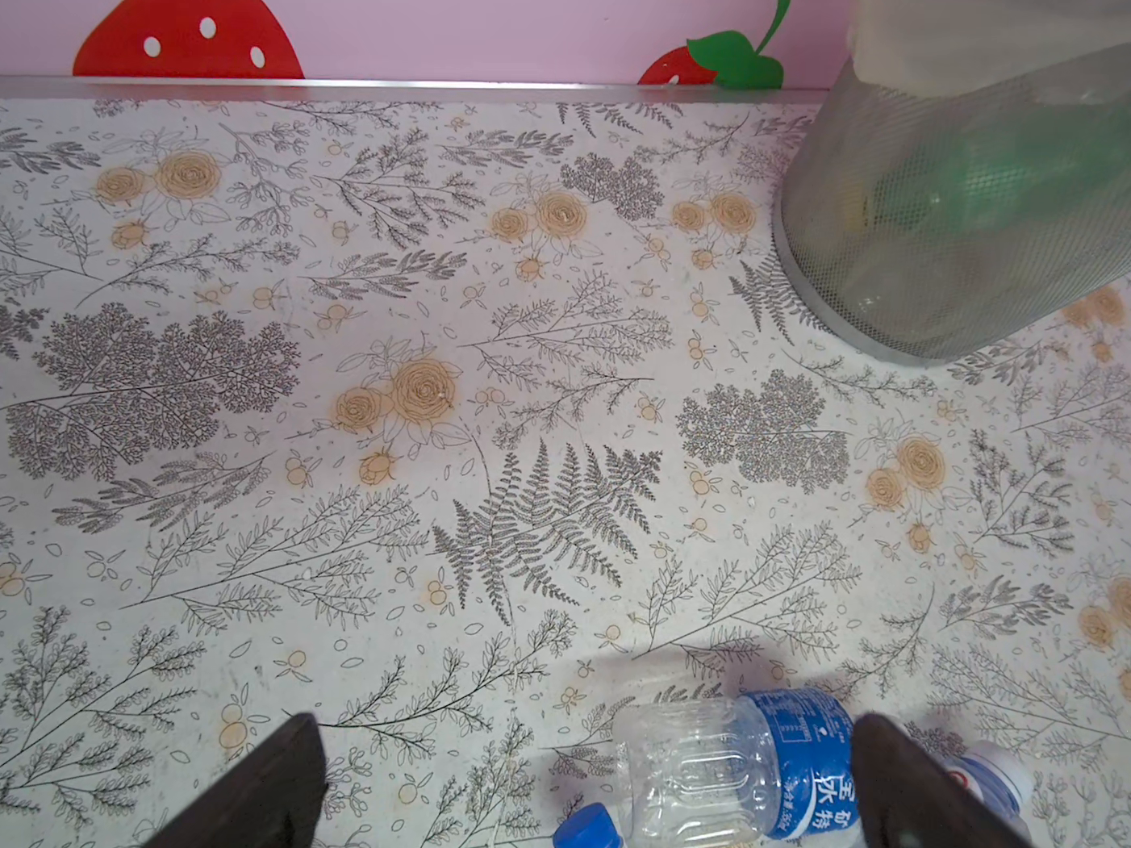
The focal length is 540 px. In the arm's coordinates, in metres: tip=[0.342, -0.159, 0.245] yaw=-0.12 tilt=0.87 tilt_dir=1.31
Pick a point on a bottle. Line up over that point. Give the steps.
Bottle: pixel (736, 770)
Where the gripper would land: (526, 687)
Error right in the picture ≈ 0.097 m
Error up in the picture ≈ -0.033 m
Picture right, in the arm's axes = (cos(yaw), sin(yaw)) = (cos(-0.12), sin(-0.12)) = (0.993, -0.120)
Picture up, in the arm's axes = (-sin(yaw), cos(yaw)) = (0.120, 0.993)
Move = error right * picture right + error up * picture up = 0.097 * (0.993, -0.120) + (-0.033) * (0.120, 0.993) = (0.092, -0.044) m
Goal = tip + move = (0.342, -0.159) + (0.092, -0.044) = (0.434, -0.203) m
Distance to move = sqrt(0.092^2 + (-0.044)^2) = 0.102 m
Lined up already (within 0.02 m)? 0.102 >= 0.02, so no
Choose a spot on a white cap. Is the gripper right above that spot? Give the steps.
White cap: pixel (1004, 761)
Where the gripper would land: (526, 687)
Error right in the picture ≈ 0.263 m
Error up in the picture ≈ -0.035 m
Picture right, in the arm's axes = (cos(yaw), sin(yaw)) = (cos(-0.12), sin(-0.12)) = (0.993, -0.120)
Picture up, in the arm's axes = (-sin(yaw), cos(yaw)) = (0.120, 0.993)
Move = error right * picture right + error up * picture up = 0.263 * (0.993, -0.120) + (-0.035) * (0.120, 0.993) = (0.257, -0.066) m
Goal = tip + move = (0.342, -0.159) + (0.257, -0.066) = (0.599, -0.225) m
Distance to move = sqrt(0.257^2 + (-0.066)^2) = 0.265 m
Lined up (within 0.02 m)? 0.265 >= 0.02, so no
